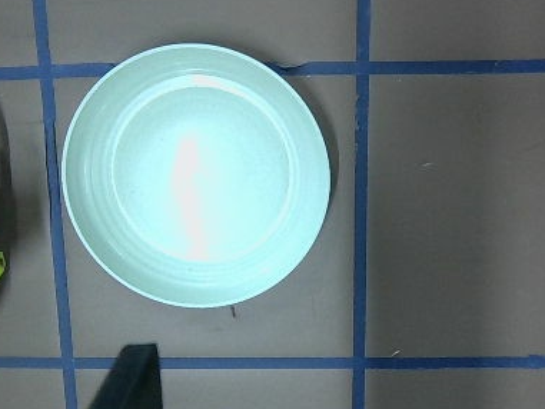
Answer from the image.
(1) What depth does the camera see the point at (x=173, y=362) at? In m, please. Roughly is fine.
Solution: 0.56
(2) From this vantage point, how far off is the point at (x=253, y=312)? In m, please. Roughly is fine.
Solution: 0.54
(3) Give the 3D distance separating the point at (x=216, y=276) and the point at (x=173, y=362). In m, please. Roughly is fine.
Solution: 0.09
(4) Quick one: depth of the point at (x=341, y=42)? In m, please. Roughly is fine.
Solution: 0.49
